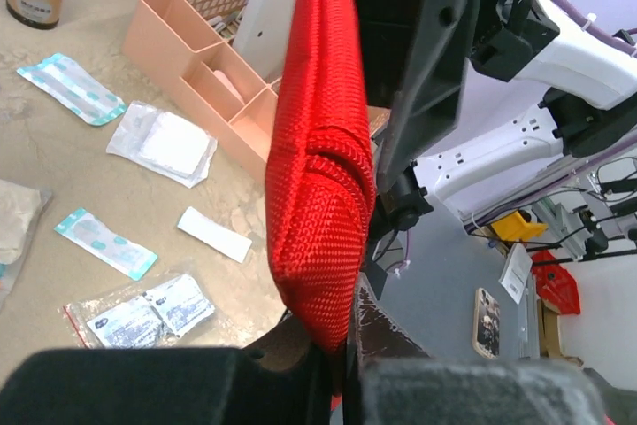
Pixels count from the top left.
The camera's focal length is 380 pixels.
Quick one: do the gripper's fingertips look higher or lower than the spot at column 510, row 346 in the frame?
Higher.
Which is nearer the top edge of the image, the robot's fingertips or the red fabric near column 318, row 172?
The red fabric near column 318, row 172.
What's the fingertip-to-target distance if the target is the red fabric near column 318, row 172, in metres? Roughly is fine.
About 0.08 metres.
